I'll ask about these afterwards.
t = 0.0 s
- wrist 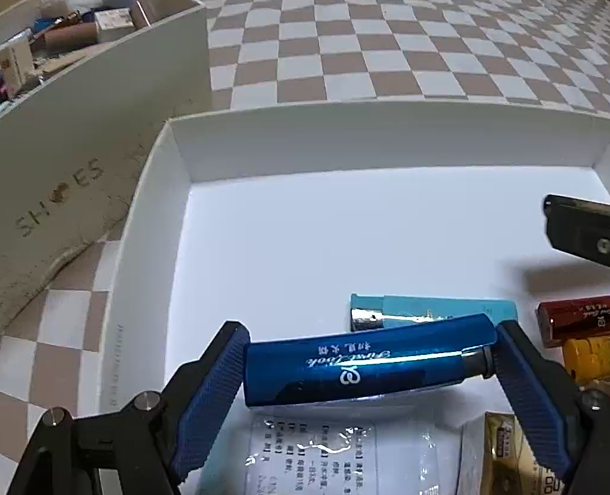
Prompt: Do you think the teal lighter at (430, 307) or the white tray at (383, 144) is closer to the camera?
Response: The teal lighter.

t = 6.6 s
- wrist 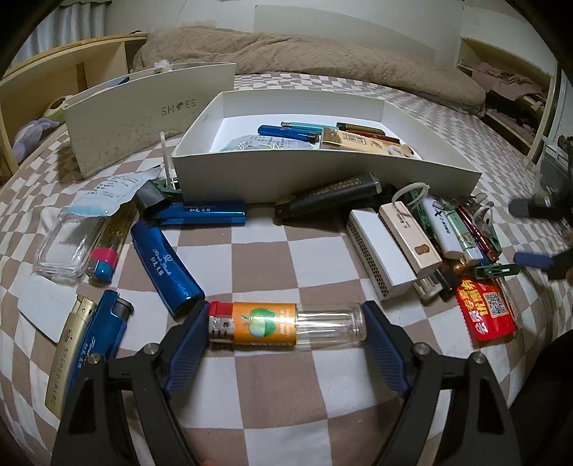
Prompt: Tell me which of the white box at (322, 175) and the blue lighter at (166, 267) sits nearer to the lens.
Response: The blue lighter.

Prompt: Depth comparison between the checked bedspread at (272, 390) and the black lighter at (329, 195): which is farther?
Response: The black lighter.

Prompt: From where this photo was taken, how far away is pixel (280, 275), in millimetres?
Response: Around 132 millimeters.

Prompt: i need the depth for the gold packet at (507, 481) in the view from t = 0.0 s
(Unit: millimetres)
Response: Around 97 millimeters.

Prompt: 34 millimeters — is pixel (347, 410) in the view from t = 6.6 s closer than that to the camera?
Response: No.

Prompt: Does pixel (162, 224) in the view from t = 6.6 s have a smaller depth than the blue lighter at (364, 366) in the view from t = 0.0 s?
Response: No.

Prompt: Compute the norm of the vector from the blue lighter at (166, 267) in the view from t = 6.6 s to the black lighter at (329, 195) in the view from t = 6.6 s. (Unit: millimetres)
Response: Around 119 millimeters.

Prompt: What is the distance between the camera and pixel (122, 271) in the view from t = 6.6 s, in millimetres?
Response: Around 119 millimeters.

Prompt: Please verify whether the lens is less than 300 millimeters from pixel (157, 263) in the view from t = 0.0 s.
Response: Yes.

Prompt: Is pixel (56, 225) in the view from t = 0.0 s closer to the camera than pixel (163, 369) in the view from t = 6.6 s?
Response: No.

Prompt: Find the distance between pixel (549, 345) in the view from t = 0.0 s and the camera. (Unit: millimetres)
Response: Around 147 millimeters.

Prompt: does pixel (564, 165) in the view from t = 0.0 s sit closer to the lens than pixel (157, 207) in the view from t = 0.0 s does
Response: No.

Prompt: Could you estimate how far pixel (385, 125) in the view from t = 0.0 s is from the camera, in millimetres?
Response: Around 199 millimeters.

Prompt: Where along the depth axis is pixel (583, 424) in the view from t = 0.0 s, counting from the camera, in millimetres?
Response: Around 54 millimeters.

